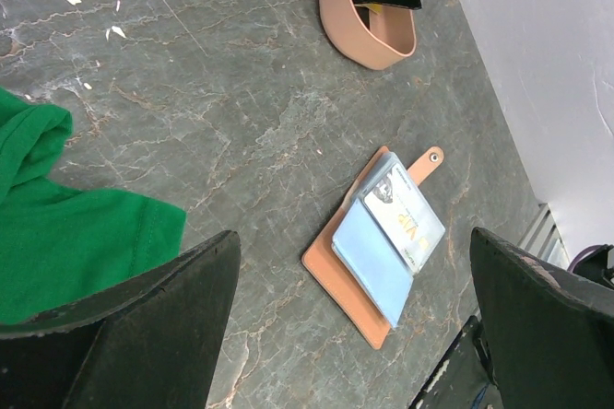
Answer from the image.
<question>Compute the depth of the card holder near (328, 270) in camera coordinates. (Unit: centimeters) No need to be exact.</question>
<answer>30 cm.</answer>
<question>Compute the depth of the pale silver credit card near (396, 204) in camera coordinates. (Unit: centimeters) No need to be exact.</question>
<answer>35 cm.</answer>
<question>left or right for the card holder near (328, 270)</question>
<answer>Left.</answer>
